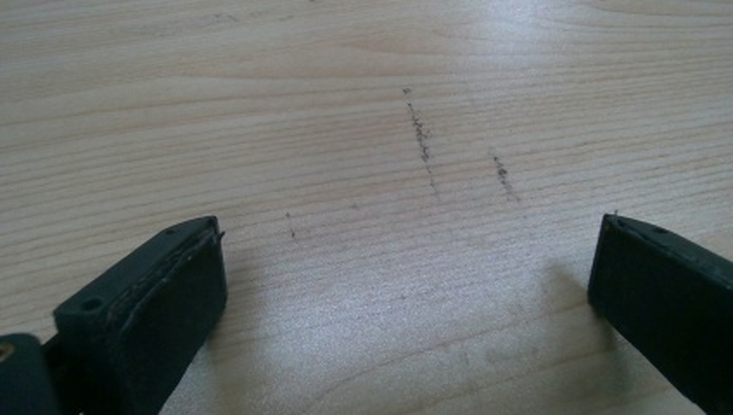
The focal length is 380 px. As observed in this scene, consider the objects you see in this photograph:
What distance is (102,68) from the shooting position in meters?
0.133

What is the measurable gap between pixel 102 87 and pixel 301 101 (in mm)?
70

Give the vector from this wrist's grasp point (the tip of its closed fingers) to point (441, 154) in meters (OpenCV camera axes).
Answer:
(0.013, -0.023, 0.002)

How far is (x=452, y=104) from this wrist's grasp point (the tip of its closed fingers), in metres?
0.046

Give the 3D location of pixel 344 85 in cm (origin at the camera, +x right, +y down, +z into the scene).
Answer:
(-0.7, -4.1, 12.8)

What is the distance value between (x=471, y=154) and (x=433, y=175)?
14 millimetres

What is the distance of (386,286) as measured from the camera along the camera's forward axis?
9.7 cm

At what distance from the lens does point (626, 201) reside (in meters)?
0.107

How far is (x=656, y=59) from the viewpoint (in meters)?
0.132

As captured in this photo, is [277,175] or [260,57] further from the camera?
[260,57]

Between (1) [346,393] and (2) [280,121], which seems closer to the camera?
(1) [346,393]

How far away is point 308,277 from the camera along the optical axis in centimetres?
9.8

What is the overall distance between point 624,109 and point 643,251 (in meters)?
0.073

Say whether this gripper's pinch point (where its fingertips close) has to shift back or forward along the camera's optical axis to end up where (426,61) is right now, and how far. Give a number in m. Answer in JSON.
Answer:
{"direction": "forward", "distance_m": 0.020}

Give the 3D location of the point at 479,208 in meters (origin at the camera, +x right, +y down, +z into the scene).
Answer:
(0.033, 0.000, 0.107)

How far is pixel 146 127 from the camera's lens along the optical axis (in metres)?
0.121

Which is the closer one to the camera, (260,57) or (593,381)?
(593,381)

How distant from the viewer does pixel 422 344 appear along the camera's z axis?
0.297ft

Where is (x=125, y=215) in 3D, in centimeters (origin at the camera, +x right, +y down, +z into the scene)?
(-6.9, 0.2, 10.7)

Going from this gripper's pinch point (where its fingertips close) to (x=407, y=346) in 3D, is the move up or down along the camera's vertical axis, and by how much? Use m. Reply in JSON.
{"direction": "down", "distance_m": 0.027}

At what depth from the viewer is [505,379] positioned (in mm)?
87

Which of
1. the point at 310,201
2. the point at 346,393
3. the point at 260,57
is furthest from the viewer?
the point at 260,57

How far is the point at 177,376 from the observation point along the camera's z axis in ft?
0.223

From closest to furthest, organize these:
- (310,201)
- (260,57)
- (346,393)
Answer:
1. (346,393)
2. (310,201)
3. (260,57)

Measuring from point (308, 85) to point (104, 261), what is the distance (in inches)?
3.19

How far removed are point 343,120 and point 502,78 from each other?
0.057m

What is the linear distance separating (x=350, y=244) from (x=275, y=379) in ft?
0.124
